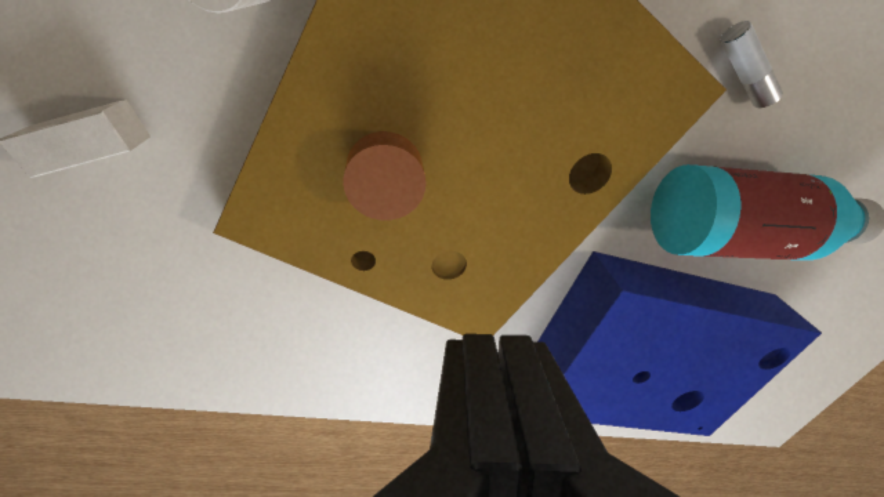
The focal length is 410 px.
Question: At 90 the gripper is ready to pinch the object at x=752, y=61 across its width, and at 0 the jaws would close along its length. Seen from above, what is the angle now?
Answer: 44°

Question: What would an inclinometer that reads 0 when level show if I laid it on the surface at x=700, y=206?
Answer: 90°

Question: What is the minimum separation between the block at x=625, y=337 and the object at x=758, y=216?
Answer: 27 mm

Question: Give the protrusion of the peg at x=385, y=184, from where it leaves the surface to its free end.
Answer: 20 mm

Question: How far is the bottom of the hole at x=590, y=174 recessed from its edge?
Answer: 17 mm

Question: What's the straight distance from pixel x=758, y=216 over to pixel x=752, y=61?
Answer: 83 mm

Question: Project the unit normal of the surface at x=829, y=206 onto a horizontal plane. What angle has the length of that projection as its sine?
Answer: 42°

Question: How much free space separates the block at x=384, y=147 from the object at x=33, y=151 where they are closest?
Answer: 47 mm

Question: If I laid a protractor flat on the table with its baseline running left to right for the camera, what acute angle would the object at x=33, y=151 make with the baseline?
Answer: 13°

